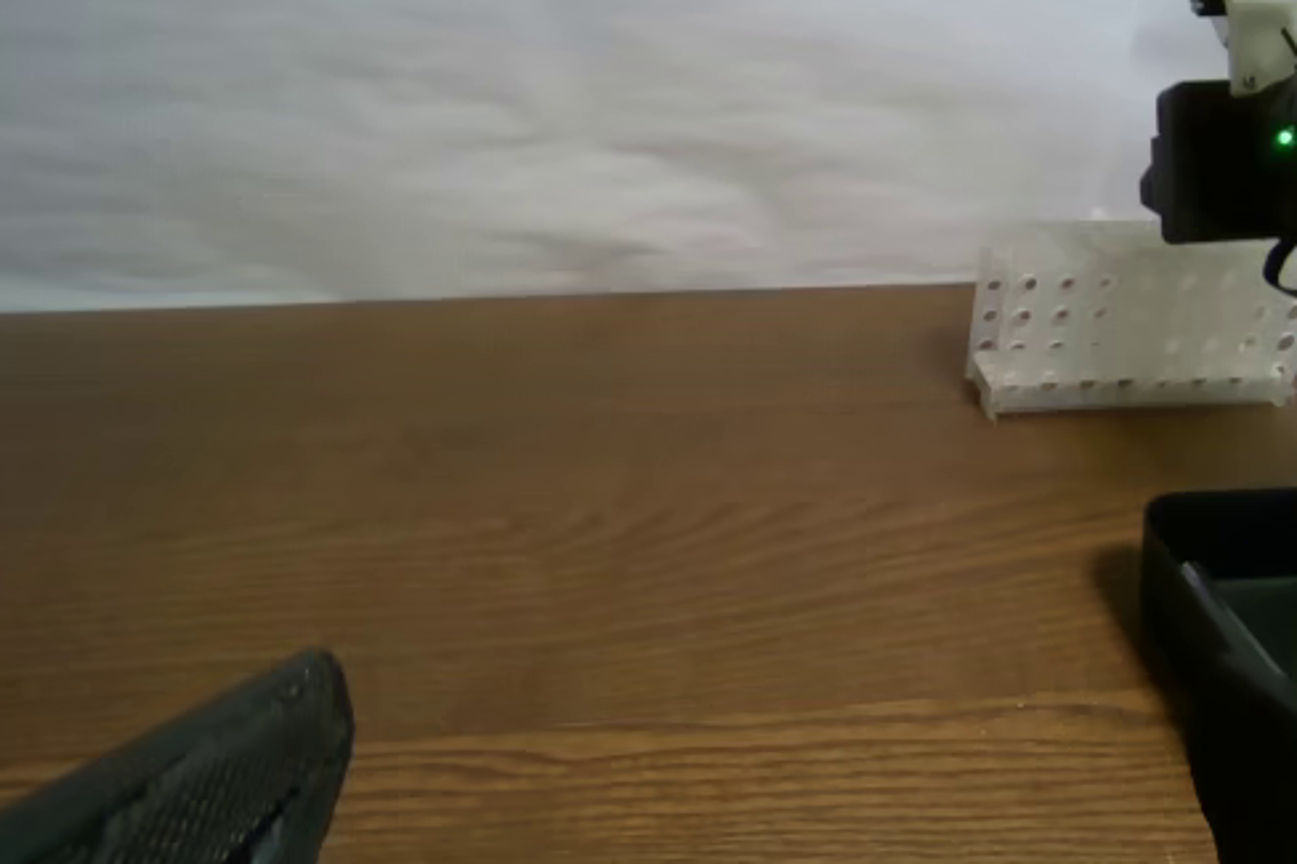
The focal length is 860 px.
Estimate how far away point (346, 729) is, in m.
0.098
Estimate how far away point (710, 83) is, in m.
0.568
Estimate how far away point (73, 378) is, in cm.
52.5
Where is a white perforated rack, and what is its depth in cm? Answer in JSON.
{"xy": [1120, 320], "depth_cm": 46.4}
